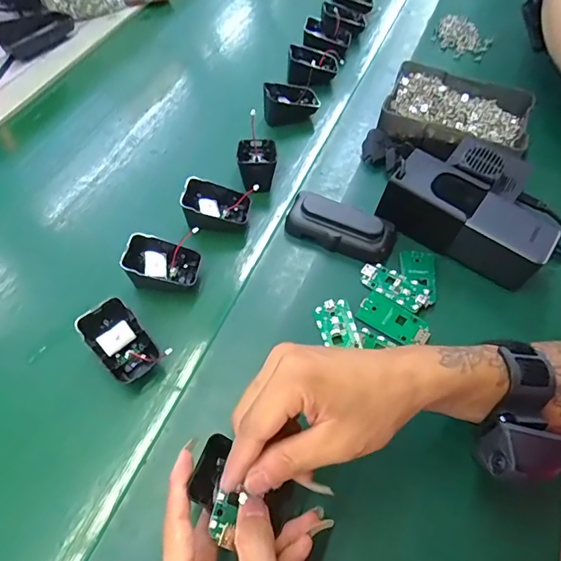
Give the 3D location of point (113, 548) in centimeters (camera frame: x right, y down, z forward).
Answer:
(-11.3, 18.1, 29.0)

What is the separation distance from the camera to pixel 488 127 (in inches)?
20.75

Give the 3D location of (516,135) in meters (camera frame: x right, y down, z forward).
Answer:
(0.271, -0.167, 0.528)

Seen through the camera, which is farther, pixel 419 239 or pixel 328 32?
pixel 328 32

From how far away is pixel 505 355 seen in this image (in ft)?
0.983

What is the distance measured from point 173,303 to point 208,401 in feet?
0.380

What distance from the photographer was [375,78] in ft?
2.050

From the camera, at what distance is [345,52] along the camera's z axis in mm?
668

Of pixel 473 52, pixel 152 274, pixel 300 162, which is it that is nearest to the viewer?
pixel 152 274

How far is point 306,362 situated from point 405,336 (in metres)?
0.178

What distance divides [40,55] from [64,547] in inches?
26.58

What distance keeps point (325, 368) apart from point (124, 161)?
40.3cm

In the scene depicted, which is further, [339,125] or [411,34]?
[411,34]

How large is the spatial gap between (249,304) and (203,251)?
0.271 ft

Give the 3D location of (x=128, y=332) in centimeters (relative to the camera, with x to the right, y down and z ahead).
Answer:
(-13.1, 4.5, 37.6)

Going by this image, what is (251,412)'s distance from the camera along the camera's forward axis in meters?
0.253

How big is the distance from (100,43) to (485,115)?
0.580 metres

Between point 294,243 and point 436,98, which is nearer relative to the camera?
point 294,243

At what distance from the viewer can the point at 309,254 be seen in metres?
0.448

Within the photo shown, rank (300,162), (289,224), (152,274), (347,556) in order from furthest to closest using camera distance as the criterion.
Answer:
(300,162) → (289,224) → (152,274) → (347,556)

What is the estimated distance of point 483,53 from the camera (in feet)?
2.237

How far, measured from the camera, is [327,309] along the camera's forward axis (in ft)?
1.326

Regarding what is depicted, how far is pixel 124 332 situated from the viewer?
1.235ft
